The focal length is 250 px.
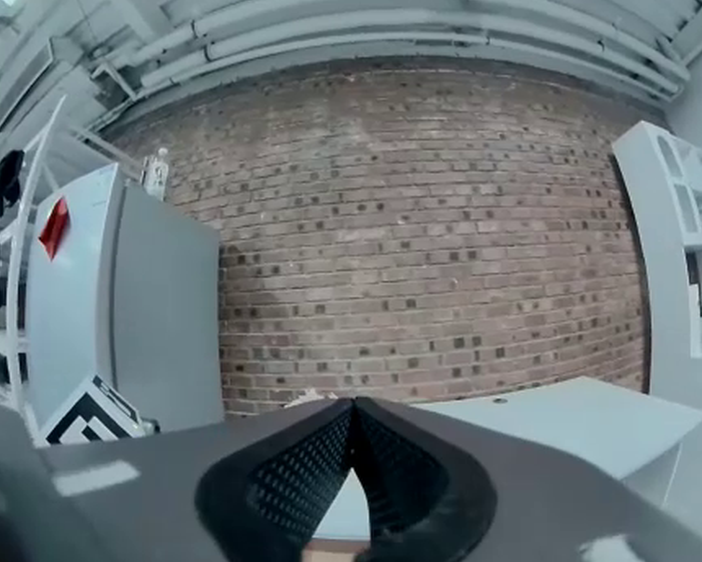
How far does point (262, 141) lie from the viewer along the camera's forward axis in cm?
108.8

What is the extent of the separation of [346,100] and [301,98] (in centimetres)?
24.7

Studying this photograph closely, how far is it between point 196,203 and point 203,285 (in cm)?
51.2

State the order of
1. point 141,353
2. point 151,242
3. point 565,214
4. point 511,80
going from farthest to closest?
point 511,80, point 565,214, point 151,242, point 141,353

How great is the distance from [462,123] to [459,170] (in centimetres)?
28.3

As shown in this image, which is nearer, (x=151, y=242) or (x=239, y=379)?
(x=151, y=242)

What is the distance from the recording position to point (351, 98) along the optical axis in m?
1.075

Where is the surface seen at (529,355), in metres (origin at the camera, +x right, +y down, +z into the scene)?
(0.740, 0.312, 0.869)

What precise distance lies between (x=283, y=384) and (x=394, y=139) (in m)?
1.174

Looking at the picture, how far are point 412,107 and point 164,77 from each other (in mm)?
1431

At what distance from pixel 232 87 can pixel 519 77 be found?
1719mm

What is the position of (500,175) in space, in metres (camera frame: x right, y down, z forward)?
(0.678, -0.477, 0.964)

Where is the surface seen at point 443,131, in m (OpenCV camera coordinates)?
(0.434, -0.703, 1.011)

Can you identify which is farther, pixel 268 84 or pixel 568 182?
pixel 268 84

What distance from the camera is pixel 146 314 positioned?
21.92 inches

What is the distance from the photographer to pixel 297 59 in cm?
114.0

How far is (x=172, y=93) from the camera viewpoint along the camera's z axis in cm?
122.4

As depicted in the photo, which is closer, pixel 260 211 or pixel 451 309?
pixel 451 309

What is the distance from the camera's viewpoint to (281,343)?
3.169 ft

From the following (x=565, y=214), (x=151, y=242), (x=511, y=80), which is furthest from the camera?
(x=511, y=80)

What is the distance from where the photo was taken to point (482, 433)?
7.2 centimetres

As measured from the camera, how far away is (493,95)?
101.5cm

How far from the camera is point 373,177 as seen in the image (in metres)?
1.013
